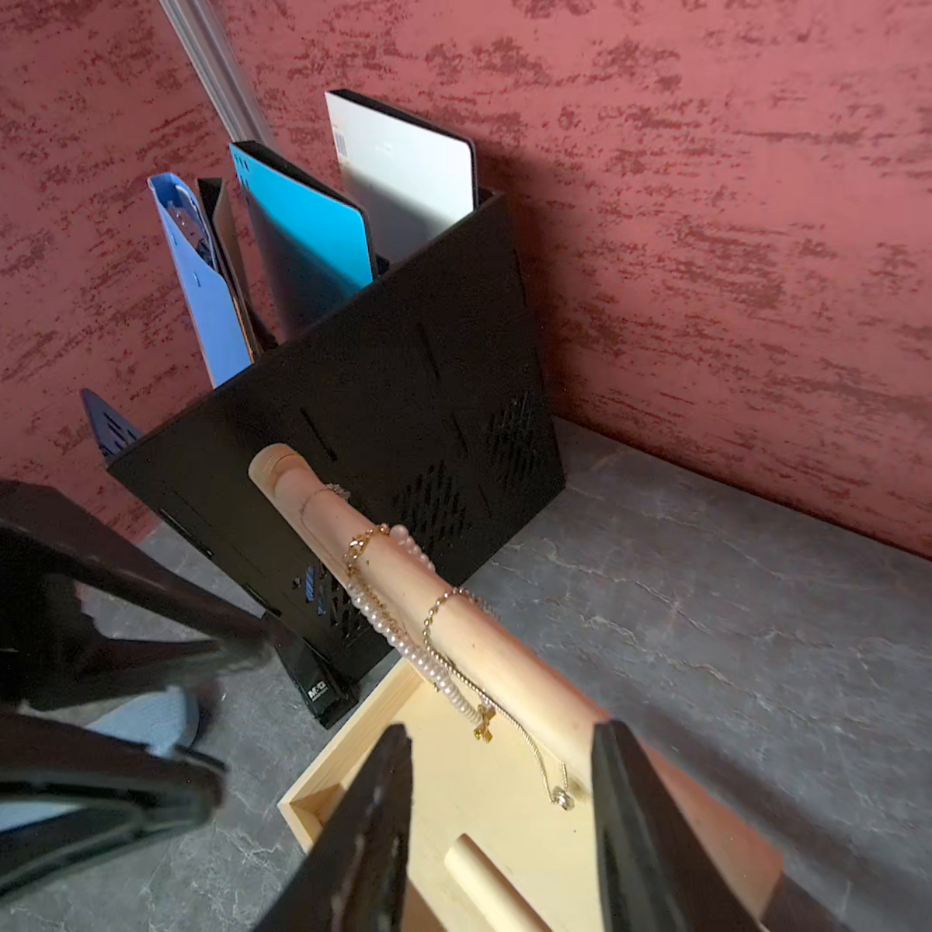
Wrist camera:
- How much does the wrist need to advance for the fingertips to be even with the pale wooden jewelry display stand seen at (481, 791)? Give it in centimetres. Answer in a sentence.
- Along the gripper's pointing direction, the pale wooden jewelry display stand seen at (481, 791) lies ahead of the fingertips by 16.6 centimetres.
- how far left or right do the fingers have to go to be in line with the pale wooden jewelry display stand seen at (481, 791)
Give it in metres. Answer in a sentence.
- With respect to the gripper tips, the lateral displacement of the pale wooden jewelry display stand seen at (481, 791) is 0.015 metres left.
